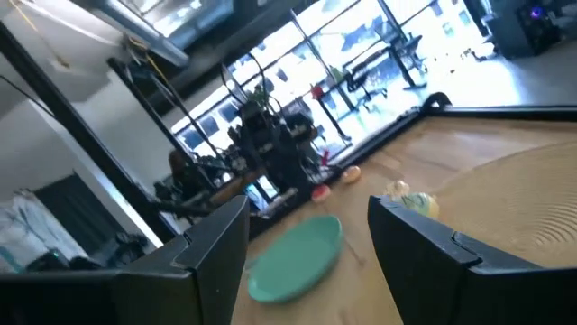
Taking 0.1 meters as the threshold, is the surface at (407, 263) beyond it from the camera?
nope
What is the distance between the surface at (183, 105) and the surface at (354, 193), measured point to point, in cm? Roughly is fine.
I'd say 342 centimeters.
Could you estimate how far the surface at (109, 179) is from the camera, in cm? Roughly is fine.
Looks like 70 centimeters.
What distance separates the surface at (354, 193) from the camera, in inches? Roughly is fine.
Somewhere near 25 inches.
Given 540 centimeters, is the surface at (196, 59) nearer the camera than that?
yep
